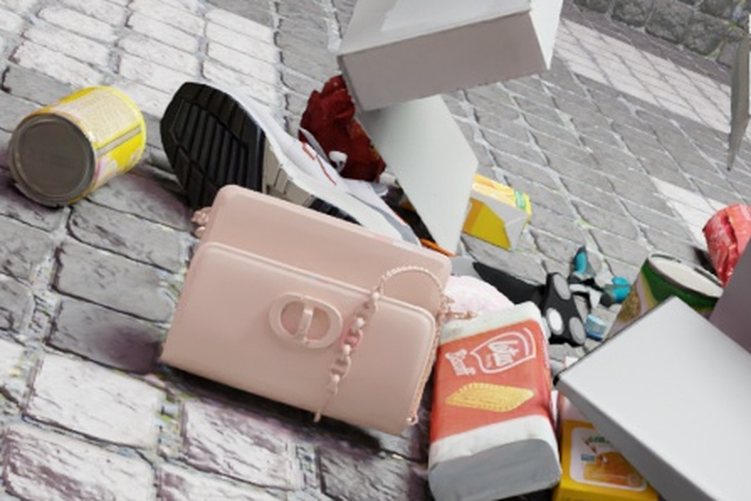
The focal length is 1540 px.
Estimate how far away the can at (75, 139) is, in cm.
109.0
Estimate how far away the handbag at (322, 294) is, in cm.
98.6
